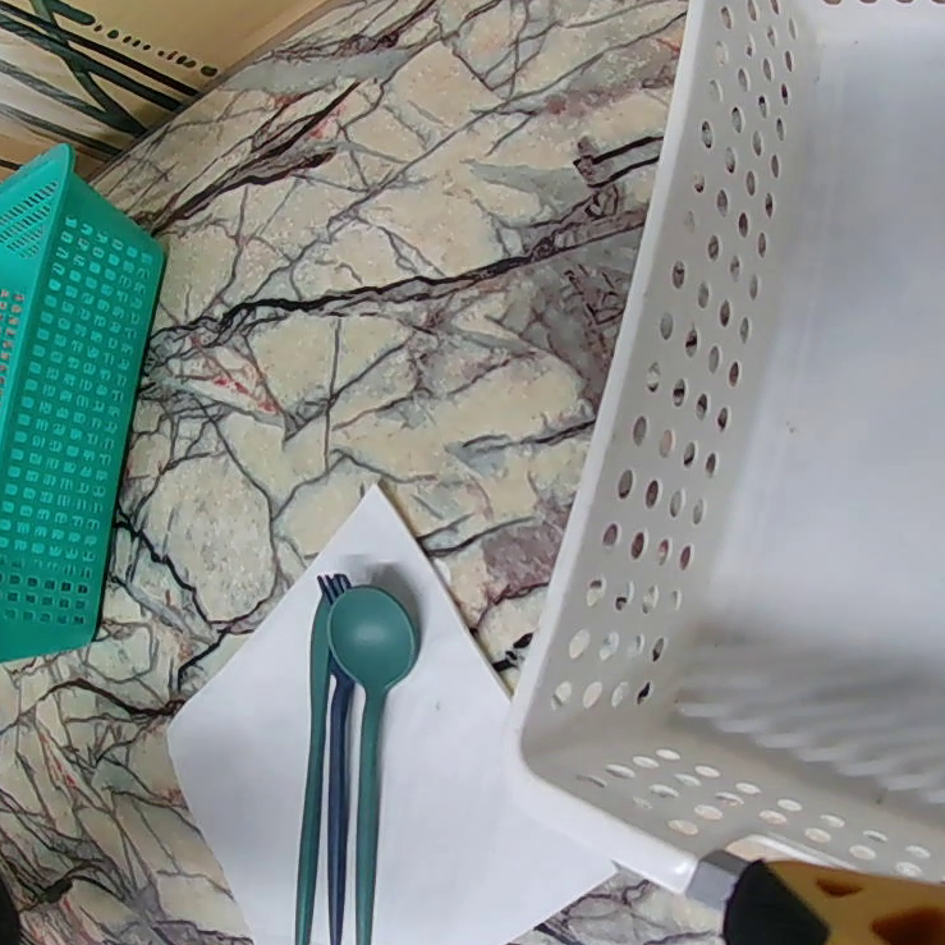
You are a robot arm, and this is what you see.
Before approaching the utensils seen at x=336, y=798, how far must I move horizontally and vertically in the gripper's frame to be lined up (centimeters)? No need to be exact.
2 cm left; 22 cm down.
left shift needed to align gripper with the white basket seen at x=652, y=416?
No.
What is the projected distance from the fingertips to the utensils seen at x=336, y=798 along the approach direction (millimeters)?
183 mm.
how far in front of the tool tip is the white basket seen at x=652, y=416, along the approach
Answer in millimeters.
140 mm.
